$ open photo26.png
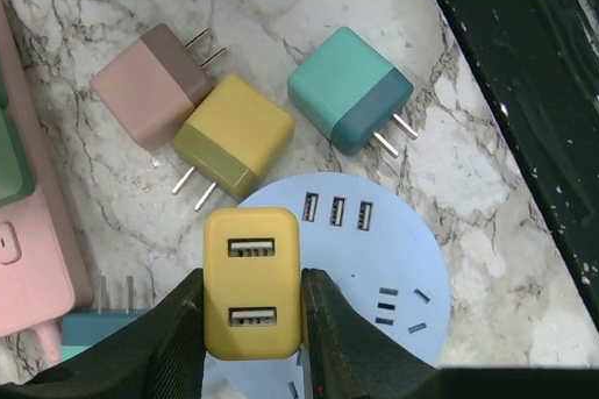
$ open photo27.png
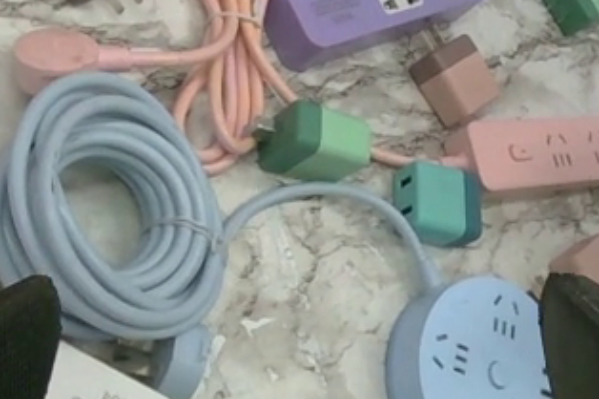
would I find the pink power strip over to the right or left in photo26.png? Left.
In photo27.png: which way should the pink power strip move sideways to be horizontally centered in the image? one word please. Left.
